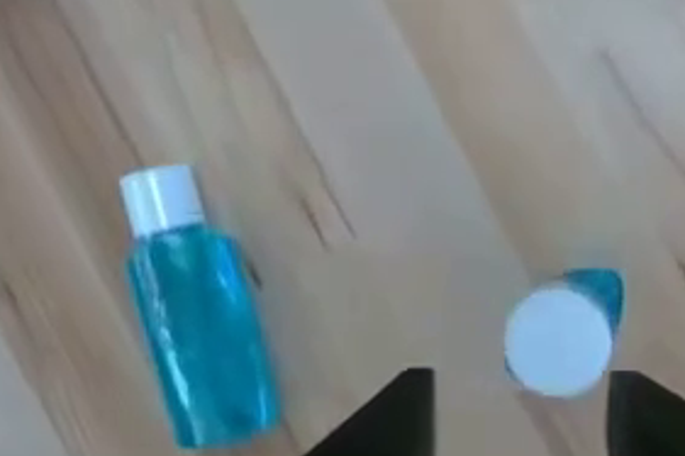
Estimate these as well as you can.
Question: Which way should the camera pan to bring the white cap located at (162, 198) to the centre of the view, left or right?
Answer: left

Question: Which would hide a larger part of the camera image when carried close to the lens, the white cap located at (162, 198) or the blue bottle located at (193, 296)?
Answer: the blue bottle

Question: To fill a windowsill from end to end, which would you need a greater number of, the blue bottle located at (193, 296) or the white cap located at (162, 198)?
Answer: the white cap

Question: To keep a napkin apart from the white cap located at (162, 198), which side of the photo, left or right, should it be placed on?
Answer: right

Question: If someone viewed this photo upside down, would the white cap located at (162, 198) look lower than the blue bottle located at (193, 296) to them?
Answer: yes

